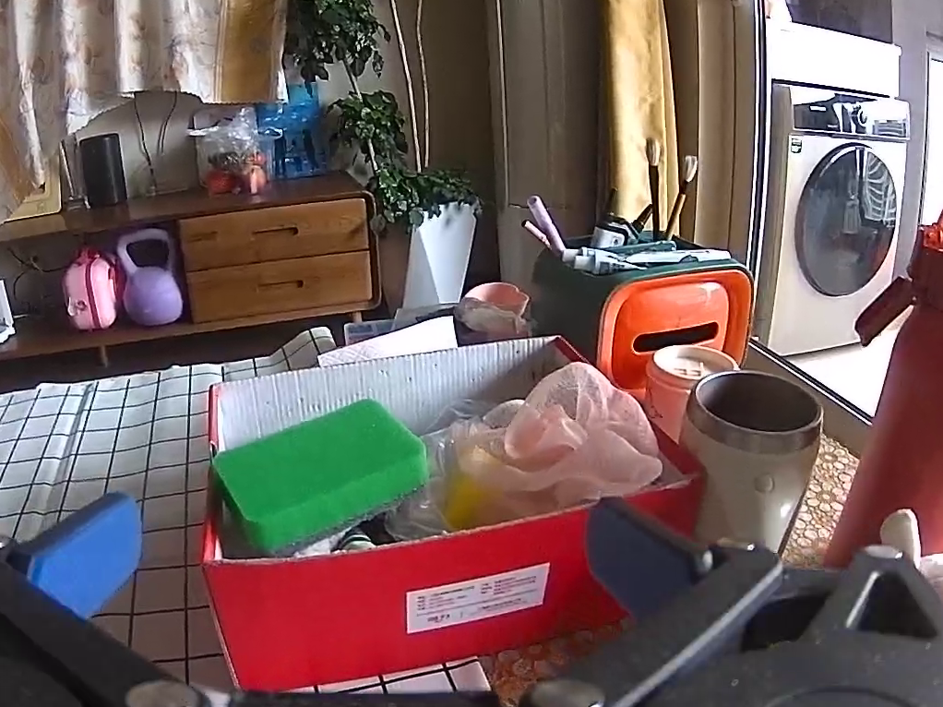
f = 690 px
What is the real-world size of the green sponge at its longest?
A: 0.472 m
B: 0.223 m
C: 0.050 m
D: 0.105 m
D
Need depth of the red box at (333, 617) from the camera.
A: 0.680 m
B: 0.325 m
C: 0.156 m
B
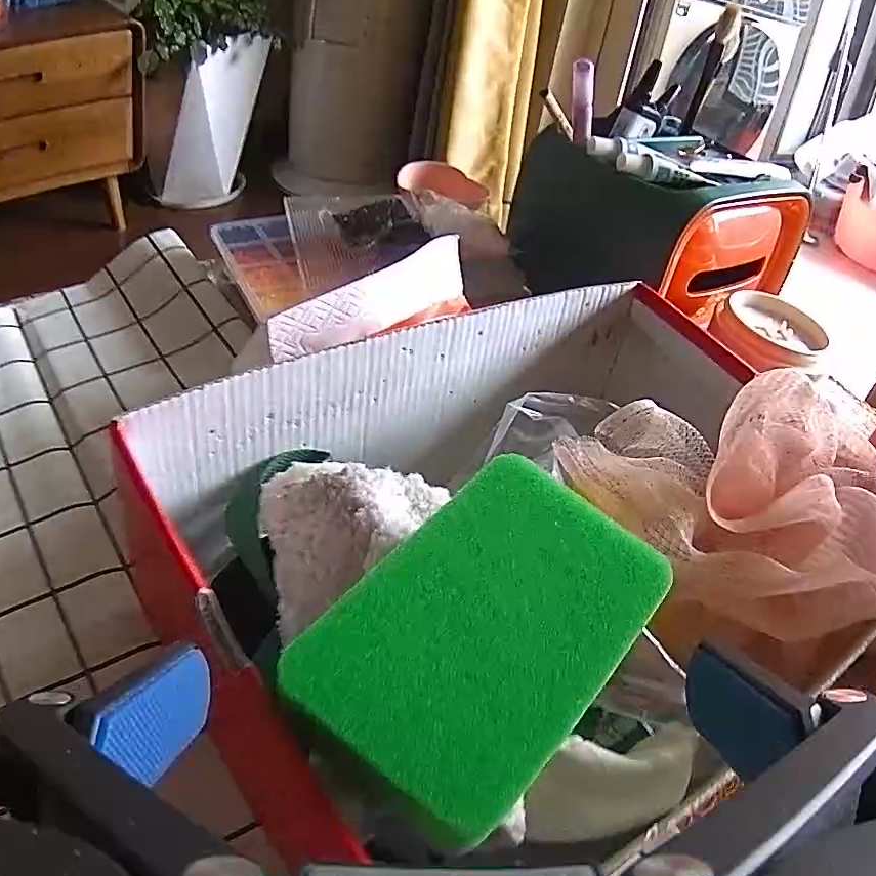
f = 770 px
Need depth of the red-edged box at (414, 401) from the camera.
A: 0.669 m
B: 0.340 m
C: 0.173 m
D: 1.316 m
B
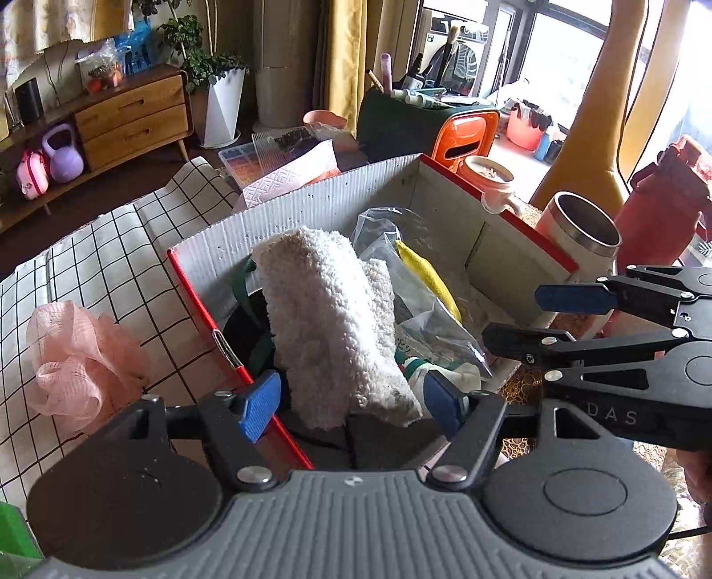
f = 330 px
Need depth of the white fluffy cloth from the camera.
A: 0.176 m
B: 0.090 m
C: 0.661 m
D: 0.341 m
A
